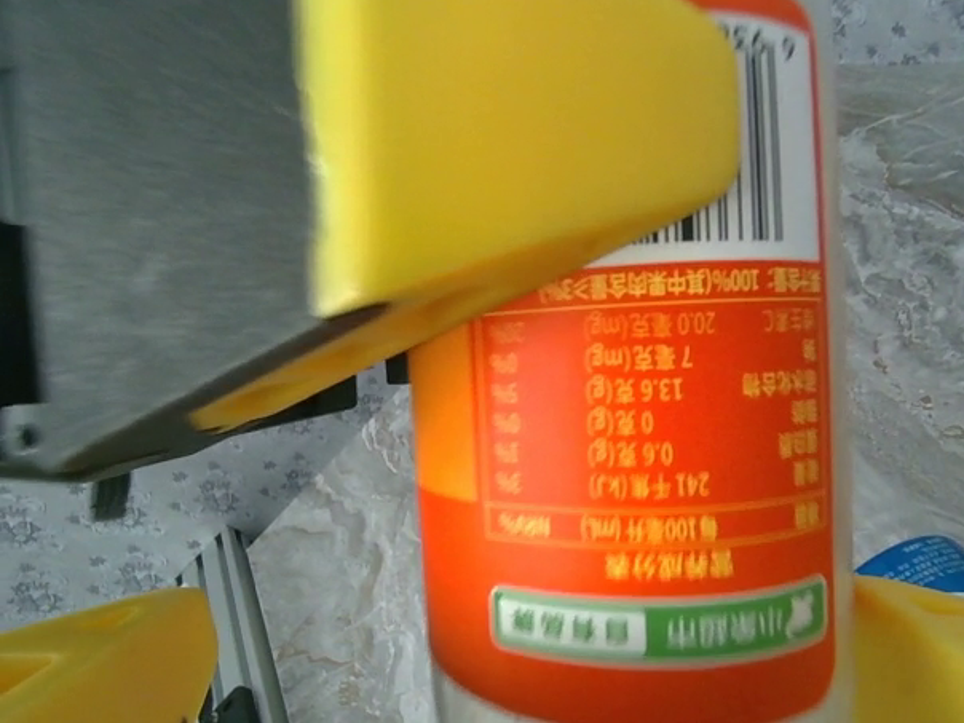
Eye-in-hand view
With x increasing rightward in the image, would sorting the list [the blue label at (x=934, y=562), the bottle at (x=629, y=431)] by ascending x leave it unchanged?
no
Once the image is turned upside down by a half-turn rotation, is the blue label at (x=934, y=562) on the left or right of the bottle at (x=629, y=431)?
left
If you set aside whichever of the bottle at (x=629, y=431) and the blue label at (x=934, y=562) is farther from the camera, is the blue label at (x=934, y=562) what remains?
no
